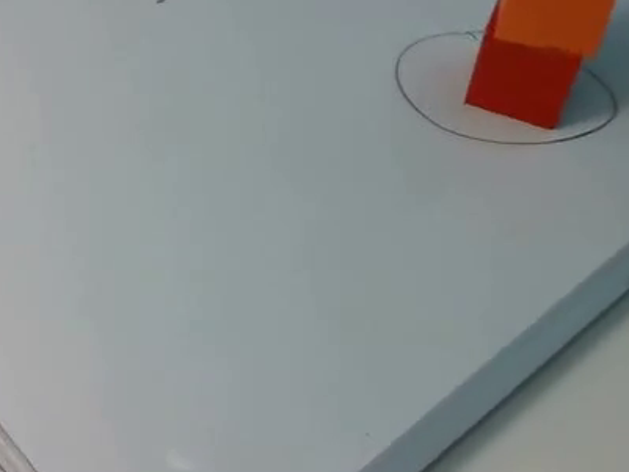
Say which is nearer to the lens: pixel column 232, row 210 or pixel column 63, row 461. pixel column 63, row 461
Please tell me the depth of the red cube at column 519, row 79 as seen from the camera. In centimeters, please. 50.7
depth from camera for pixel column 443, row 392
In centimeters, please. 42.3
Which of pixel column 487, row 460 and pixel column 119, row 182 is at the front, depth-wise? pixel column 487, row 460
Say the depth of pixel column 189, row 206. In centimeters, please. 48.1
